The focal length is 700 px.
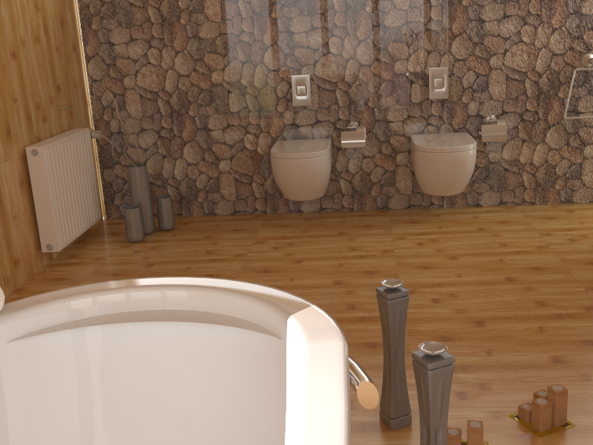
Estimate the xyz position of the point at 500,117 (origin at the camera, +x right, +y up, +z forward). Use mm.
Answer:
(1310, 675, 4470)

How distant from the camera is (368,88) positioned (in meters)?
4.49

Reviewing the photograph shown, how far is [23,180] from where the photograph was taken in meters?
3.77

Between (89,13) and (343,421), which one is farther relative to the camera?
(89,13)

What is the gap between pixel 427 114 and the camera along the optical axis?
450 centimetres

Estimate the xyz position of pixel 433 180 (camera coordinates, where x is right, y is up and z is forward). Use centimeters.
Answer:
(83, 25, 421)

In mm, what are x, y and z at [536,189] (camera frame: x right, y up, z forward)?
(1576, 217, 4584)

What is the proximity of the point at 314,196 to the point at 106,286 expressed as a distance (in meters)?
2.82

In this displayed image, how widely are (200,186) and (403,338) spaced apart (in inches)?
112

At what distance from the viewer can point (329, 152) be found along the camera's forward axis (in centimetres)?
425

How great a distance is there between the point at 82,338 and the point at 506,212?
3.47 metres

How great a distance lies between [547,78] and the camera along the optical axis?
438 cm

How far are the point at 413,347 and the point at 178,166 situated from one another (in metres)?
2.52

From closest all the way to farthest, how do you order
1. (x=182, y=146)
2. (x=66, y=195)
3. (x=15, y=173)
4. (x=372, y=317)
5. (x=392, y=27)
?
(x=372, y=317) → (x=15, y=173) → (x=66, y=195) → (x=392, y=27) → (x=182, y=146)

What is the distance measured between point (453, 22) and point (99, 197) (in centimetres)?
264

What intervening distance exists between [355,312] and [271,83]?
6.51 ft

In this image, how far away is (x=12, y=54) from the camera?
3.67 meters

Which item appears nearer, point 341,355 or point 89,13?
point 341,355

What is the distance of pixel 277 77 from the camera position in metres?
4.52

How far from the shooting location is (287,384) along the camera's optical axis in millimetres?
1423

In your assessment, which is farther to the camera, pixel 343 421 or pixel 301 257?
pixel 301 257

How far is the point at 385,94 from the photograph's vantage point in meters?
4.49

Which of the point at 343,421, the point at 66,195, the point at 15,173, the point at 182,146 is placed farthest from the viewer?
the point at 182,146
